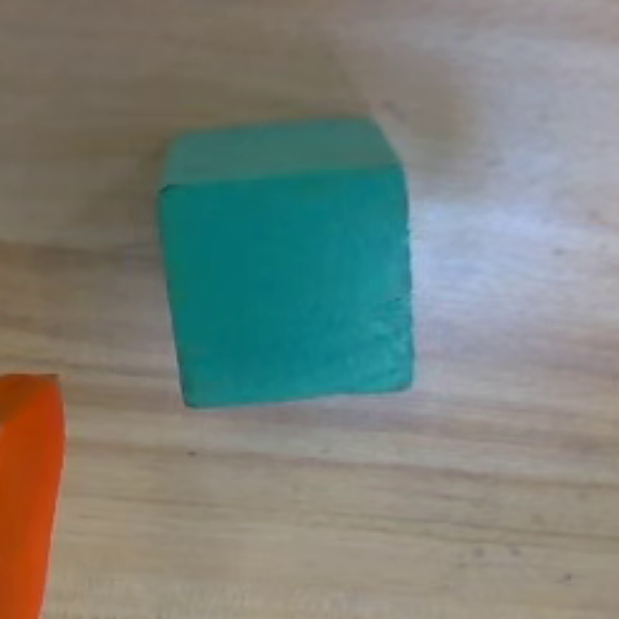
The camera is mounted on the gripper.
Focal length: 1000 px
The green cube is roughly 3.9 cm across.
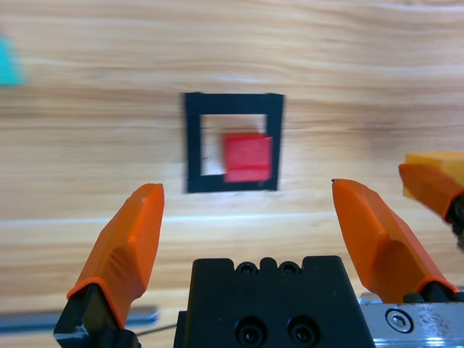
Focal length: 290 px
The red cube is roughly 4.6 cm across.
